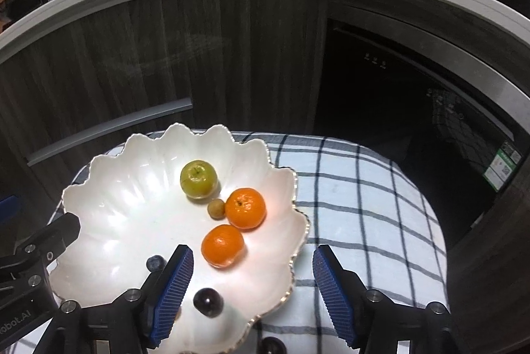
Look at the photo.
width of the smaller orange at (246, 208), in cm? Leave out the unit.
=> 4.5
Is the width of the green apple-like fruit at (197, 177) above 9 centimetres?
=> Nope
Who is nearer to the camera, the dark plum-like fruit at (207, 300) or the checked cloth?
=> dark plum-like fruit
